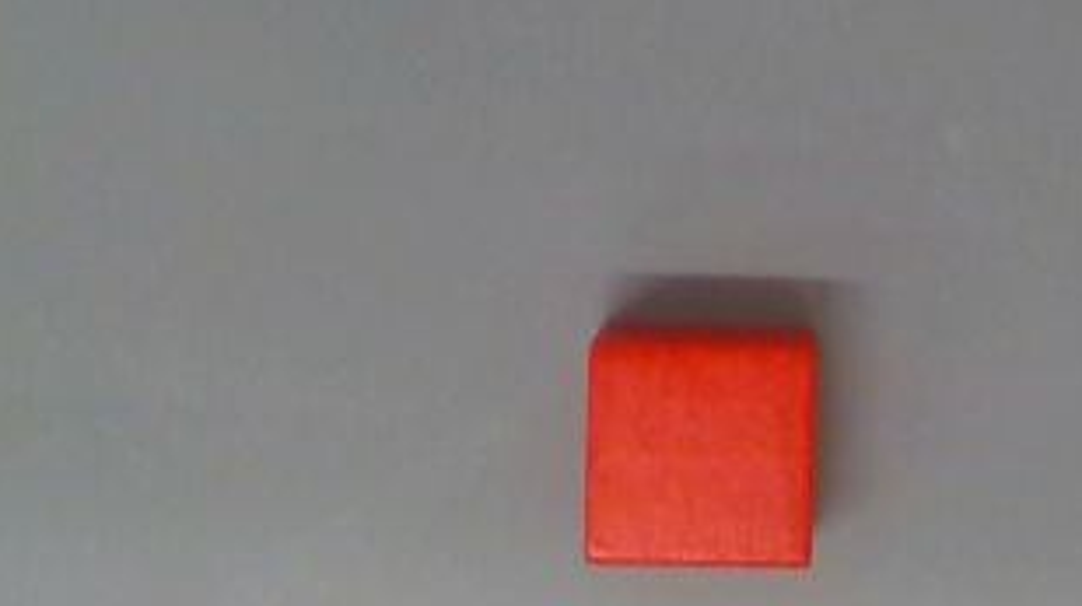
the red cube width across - 4.3 centimetres.
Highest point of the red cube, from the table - 2.2 centimetres.
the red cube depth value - 41.6 centimetres.
